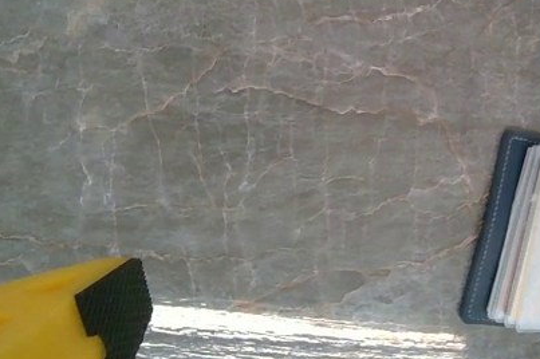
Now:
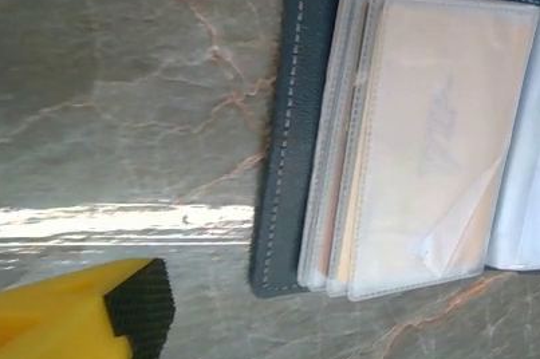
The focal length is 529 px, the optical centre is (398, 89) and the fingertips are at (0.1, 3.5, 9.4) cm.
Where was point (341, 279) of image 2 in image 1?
[513, 316]
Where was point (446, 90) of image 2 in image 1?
out of view
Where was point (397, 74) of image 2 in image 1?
out of view
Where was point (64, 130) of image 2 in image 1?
[394, 211]
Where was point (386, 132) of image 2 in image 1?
out of view
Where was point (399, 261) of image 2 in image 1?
out of view
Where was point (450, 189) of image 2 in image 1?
out of view
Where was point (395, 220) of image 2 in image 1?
out of view
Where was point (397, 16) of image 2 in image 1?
out of view
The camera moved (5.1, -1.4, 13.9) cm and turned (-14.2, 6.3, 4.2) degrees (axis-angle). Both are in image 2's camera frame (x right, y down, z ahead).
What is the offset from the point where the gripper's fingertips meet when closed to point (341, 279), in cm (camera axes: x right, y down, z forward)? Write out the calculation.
Match in image 1: (513, 316)
Lens distortion: small
With the camera's turn undone = (513, 316) rotated by (14.2, -6.3, -4.2) degrees = (458, 164)
Shift in x = 458 - 341 = 117 px
Pixels from centre = 458 - 398 = 60 px
Depth = (focal length * move right - pixels from centre * move ahead) / shift = (529 * 5.1 - 60 * 13.9) / 117 = (2697.9 - 834) / 117 = 1863.9 / 117 = 15.9 cm
Right of the camera = (x - centre x) * depth / focal length = (341 - 398) * 15.9 / 529 = -1.7 cm
Down from the camera = (y - centre y) * depth / focal length = (279 - 89) * 15.9 / 529 = 5.7 cm
Offset = (right, down, depth) - fingertips = (-1.7, 5.7, 15.9) - (0.1, 3.5, 9.4) = (-1.8, 2.2, 6.5) cm
Would closing now pinch that exact spot? no
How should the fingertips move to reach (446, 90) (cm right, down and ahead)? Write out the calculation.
Match in image 1: out of view, so can't triangulate
Depth ≈ 16.0 cm
Right of the camera = (x - centre x) * depth / focal length = (446 - 398) * 16.0 / 529 = 1.5 cm
Down from the camera = (y - centre y) * depth / focal length = (90 - 89) * 16.0 / 529 = 0.0 cm
Offset = (right, down, depth) - fingertips = (1.5, 0.0, 16.0) - (0.1, 3.5, 9.4) = (1.4, -3.5, 6.6) cm
Would closing now pinch that exact spot? no
